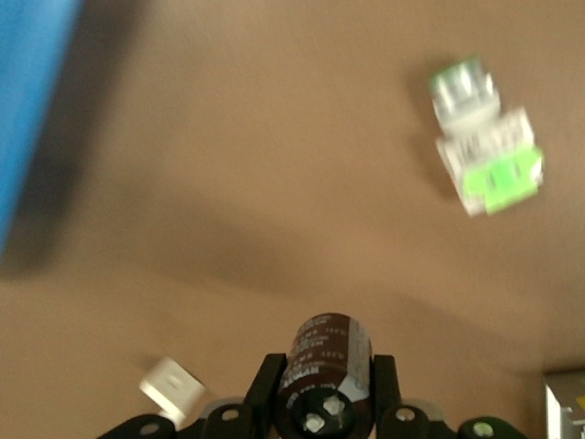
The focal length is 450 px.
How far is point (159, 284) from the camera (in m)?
0.242
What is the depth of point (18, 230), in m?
0.235
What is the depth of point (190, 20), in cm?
20.4
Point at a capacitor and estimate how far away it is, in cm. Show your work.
Pixel: (323, 414)
Endpoints: (281, 384), (369, 384)
Apparent size = 369 - 281 = 88 px
True size ~ 2.6 cm
Depth = focal length * true size / apparent size = 450 * 2.6 / 88 = 13.3 cm
